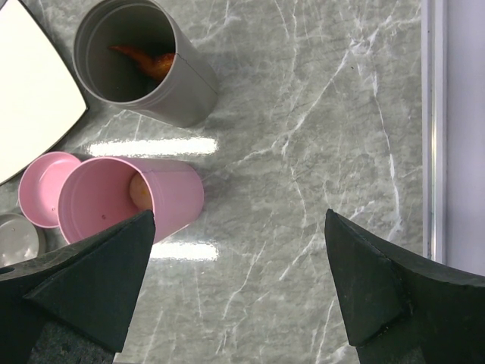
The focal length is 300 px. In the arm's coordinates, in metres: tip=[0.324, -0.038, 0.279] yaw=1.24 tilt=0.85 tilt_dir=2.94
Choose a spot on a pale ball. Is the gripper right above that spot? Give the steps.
Pale ball: at (140, 192)
Where the gripper would land: (275, 187)
Error right in the picture ≈ -0.186 m
Error up in the picture ≈ -0.007 m
Picture right, in the arm's axes = (cos(yaw), sin(yaw)) = (cos(1.24), sin(1.24)) = (0.325, 0.946)
Picture up, in the arm's axes = (-sin(yaw), cos(yaw)) = (-0.946, 0.325)
Move = error right × picture right + error up × picture up = -0.186 × (0.325, 0.946) + (-0.007) × (-0.946, 0.325) = (-0.054, -0.178) m
New position = tip + move = (0.324, -0.038) + (-0.054, -0.178) = (0.270, -0.216) m
Length of the move = √((-0.054)² + (-0.178)²) = 0.186 m
Lined up (within 0.02 m)? 0.186 ≥ 0.02, so no
